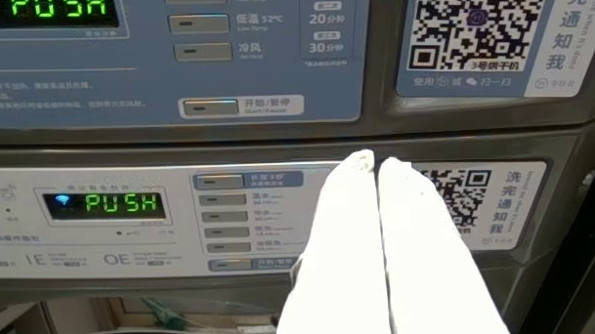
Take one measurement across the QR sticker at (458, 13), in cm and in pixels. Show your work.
Physical size ≈ 6.2 cm
Edge pixels: (412, 12), (540, 16)
Size in pixels = √((540 - 412)² + (16 - 12)²) = 128 px
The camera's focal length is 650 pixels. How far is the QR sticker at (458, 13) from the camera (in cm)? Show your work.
Depth = focal length × physical size / size in pixels = 650 × 6.2 / 128 = 31.5 cm
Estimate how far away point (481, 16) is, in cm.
30.8
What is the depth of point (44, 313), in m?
0.501
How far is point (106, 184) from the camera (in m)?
0.367
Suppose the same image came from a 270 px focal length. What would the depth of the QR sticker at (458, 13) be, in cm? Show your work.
Depth = focal length × physical size / size in pixels = 270 × 6.2 / 128 = 13.1 cm
